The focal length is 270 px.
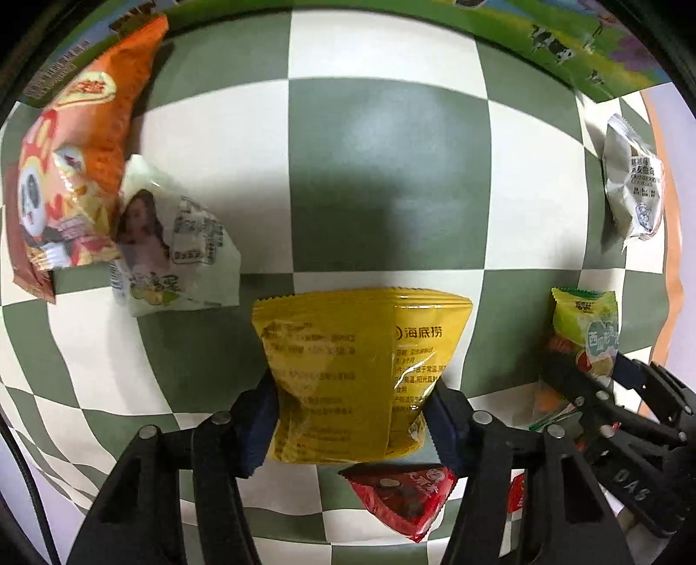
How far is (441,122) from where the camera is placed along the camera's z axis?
0.081 m

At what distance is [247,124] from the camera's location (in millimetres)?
75

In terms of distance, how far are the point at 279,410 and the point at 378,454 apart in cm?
4.3

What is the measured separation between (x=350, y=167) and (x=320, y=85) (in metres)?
0.035

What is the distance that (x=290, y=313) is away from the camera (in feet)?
0.275

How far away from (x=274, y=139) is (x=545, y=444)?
131mm

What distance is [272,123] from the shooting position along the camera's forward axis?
0.076m

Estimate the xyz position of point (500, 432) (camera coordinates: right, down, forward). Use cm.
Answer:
(4.3, 4.0, 6.1)

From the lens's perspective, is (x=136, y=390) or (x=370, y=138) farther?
(x=136, y=390)

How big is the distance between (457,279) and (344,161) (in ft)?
0.204

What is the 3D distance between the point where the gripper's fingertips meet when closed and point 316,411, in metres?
0.045

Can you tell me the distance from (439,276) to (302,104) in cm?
8.3

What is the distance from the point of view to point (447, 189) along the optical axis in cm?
8.9

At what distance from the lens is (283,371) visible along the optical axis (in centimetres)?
8.6

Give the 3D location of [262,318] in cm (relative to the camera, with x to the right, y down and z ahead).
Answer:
(-3.0, 0.8, 8.5)

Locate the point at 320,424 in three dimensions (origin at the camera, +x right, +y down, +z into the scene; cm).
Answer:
(-1.1, 4.8, 8.9)

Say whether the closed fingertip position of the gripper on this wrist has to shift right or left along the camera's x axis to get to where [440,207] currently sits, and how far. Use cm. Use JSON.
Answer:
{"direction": "right", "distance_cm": 3.3}

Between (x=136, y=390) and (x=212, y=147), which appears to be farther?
(x=136, y=390)

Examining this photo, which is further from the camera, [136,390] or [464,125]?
[136,390]

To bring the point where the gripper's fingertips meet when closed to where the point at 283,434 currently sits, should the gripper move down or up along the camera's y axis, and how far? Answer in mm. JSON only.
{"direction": "down", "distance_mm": 20}

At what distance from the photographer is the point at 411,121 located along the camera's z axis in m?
0.080

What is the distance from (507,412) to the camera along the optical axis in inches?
4.67

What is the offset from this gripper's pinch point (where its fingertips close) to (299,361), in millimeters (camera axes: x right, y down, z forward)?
(-17, -13, -46)

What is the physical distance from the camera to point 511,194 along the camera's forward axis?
0.091 meters

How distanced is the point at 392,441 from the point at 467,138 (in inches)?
4.78
